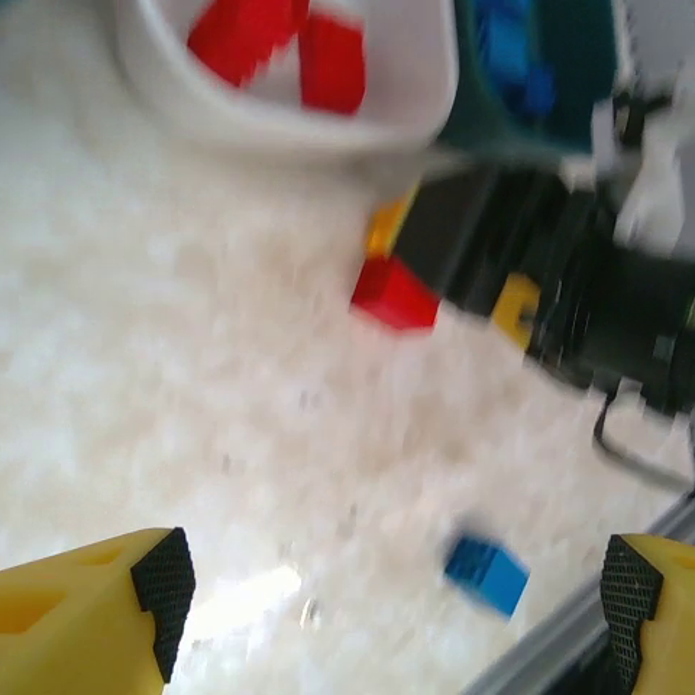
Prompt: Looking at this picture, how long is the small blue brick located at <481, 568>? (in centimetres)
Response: 5.0 cm

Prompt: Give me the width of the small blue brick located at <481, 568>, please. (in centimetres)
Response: 3.4 cm

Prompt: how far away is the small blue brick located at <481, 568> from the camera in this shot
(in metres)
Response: 0.347 m

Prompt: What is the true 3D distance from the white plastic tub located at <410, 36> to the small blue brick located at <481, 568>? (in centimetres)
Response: 31.1 cm

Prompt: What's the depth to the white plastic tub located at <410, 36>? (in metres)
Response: 0.313 m

